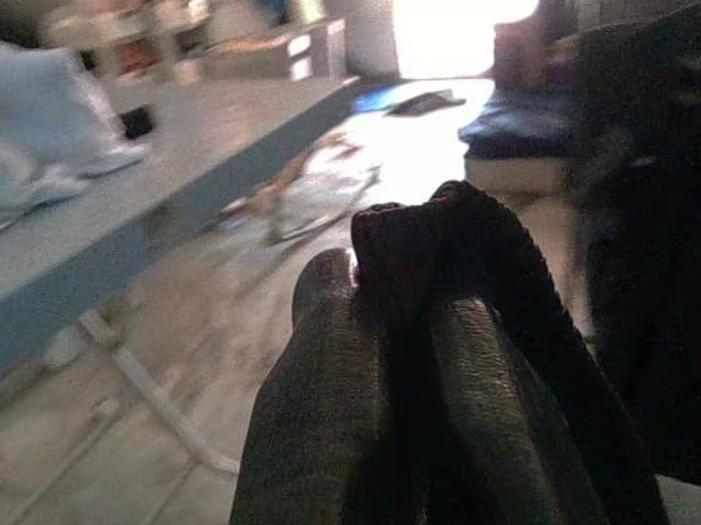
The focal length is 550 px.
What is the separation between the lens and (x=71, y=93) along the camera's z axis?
0.384 m

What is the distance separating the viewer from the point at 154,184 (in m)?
0.396

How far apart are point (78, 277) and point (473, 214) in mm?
295

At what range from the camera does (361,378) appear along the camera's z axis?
6.2 centimetres

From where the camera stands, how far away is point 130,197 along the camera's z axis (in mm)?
381

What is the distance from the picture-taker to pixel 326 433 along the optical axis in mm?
57

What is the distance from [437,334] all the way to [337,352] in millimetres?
13

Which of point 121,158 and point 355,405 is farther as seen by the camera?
point 121,158

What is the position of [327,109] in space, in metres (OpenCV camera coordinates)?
(-0.024, -0.162, 0.570)

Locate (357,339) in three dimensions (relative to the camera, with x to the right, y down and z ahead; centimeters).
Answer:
(0.1, 1.0, 6.7)

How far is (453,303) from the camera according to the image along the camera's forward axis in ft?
0.237

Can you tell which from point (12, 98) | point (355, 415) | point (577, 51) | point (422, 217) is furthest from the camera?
point (577, 51)

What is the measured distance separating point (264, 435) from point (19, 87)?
380mm

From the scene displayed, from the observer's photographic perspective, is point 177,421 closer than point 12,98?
No

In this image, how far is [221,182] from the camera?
0.421m

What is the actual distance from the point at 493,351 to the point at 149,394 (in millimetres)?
885

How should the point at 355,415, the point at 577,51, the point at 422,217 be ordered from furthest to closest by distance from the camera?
the point at 577,51
the point at 422,217
the point at 355,415

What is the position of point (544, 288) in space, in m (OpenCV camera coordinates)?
(0.032, 0.004, 0.090)

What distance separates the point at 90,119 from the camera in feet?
1.321

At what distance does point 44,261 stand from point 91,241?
0.093 ft

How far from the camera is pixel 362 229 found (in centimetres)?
8.1

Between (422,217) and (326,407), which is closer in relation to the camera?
(326,407)

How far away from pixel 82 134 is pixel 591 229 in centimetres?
66.8
